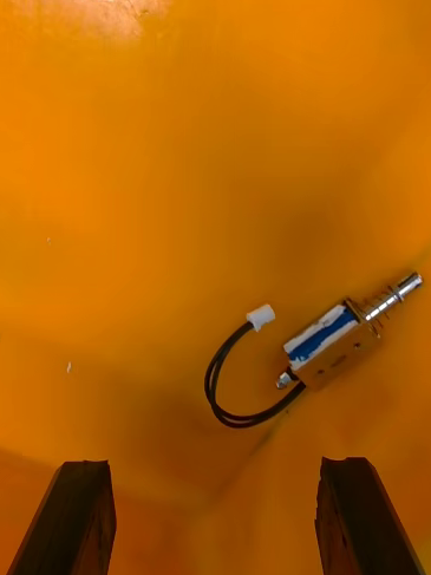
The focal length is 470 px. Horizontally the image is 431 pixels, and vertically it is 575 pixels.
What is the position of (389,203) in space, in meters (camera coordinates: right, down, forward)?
(0.056, -0.027, 0.148)

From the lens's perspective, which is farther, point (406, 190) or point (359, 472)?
point (406, 190)

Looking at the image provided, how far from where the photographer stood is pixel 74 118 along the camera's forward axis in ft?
0.409

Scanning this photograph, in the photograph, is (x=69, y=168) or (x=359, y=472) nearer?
(x=359, y=472)

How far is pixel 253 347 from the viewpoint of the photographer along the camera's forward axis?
0.554 ft

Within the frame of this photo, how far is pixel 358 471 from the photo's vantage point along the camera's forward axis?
0.319 feet

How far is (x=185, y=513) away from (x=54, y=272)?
124mm

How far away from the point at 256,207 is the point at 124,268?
46 mm

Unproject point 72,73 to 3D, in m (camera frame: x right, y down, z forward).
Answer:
(-0.038, -0.057, 0.119)

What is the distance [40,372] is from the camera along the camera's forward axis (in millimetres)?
164

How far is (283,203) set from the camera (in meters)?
0.144

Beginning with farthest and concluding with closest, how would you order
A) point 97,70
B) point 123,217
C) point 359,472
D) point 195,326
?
point 195,326, point 123,217, point 97,70, point 359,472

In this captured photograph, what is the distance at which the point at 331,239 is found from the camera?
0.152 meters

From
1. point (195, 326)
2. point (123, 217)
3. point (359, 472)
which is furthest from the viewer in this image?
point (195, 326)

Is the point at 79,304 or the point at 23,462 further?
the point at 23,462

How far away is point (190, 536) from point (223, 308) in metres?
0.106

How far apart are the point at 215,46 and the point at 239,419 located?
0.426ft

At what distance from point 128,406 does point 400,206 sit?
0.120m

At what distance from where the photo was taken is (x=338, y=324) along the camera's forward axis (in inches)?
6.15

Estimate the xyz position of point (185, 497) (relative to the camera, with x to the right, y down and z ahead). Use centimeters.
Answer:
(-1.3, 8.9, 20.3)

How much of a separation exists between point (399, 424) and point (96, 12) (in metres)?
0.143

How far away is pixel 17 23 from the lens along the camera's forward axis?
0.112m

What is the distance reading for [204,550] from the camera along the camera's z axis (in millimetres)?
195
